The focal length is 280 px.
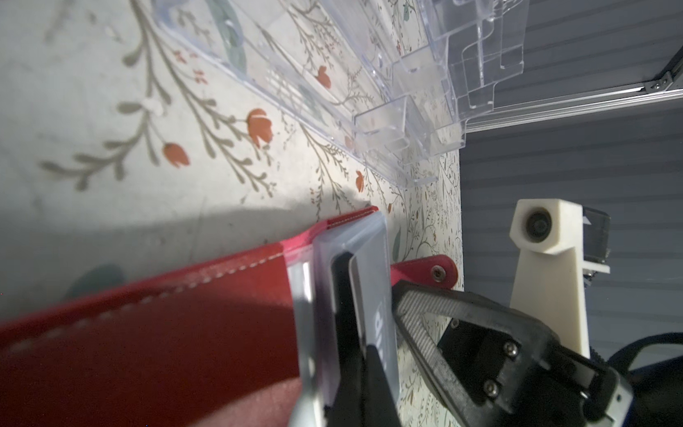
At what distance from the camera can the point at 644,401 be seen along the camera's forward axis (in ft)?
0.46

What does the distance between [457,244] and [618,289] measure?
0.35 meters

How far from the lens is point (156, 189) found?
0.218ft

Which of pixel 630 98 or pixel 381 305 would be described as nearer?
pixel 381 305

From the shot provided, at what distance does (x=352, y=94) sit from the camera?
0.16 m

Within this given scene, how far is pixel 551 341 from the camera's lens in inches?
5.26

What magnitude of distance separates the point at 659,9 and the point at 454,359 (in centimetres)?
65.6

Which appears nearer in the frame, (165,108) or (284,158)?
(165,108)

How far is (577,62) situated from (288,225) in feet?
2.36

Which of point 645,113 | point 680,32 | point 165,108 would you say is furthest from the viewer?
point 645,113

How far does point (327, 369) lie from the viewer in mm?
96

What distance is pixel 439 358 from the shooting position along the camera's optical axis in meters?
0.13

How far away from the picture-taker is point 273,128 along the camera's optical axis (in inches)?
3.94

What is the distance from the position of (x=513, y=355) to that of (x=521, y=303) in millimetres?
47

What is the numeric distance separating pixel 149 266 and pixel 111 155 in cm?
2.3

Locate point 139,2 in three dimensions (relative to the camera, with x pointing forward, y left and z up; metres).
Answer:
(0.064, 0.045, 0.044)

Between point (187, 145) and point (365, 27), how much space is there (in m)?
0.15

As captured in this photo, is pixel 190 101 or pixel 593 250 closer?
pixel 190 101

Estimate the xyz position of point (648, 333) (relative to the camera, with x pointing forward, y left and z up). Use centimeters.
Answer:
(50.5, -60.5, -22.0)

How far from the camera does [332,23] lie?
138mm

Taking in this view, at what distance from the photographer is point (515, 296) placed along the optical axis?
6.71 inches

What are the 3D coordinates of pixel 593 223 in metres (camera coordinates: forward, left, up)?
(0.146, -0.143, -0.005)

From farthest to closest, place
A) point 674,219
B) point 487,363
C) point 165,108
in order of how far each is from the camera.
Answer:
point 674,219
point 487,363
point 165,108
